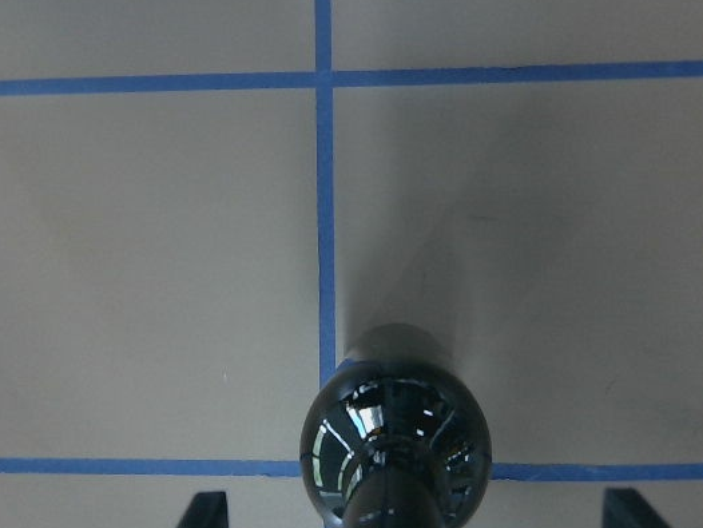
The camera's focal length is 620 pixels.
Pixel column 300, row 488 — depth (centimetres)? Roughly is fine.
38 centimetres
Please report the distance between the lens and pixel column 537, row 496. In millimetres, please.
373 millimetres
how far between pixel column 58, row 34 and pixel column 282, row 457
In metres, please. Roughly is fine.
0.30 metres
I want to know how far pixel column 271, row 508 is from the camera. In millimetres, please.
383 millimetres
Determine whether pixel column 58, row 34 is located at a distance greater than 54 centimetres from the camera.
no
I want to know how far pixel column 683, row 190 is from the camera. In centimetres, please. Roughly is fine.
36 centimetres
